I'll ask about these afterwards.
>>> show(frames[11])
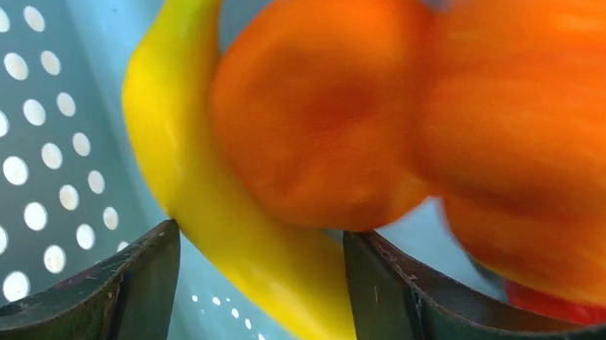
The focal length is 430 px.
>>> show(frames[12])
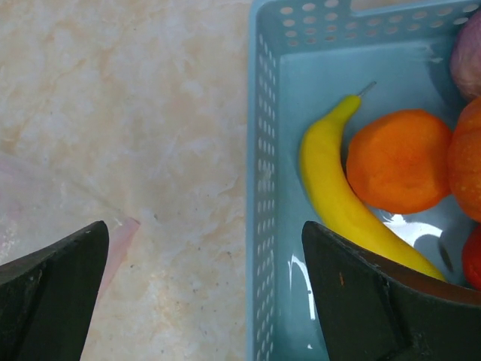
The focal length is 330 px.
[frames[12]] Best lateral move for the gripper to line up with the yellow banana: right.
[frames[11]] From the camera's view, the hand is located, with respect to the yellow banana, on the right.
